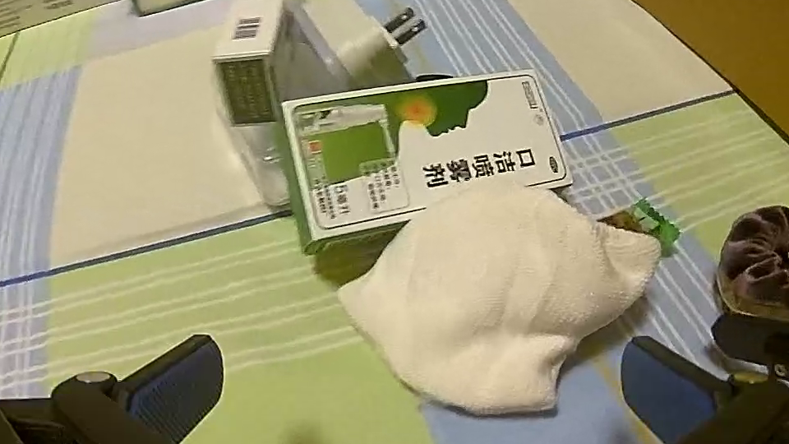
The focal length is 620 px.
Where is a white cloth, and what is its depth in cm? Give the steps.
Position in the image: (482, 295)
Edge pixels: (414, 390), (561, 200)
Apparent size = sqrt((561 - 414)^2 + (390 - 200)^2) = 240 px
True size ≈ 8.3 cm
Distance from the camera = focal length * true size / apparent size = 620 * 8.3 / 240 = 21.4 cm
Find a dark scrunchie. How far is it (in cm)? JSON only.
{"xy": [784, 258], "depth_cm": 21.2}
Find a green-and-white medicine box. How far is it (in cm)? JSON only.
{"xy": [368, 158], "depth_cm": 23.5}
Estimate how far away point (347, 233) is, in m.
0.225
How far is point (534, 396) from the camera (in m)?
0.200
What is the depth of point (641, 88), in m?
0.340
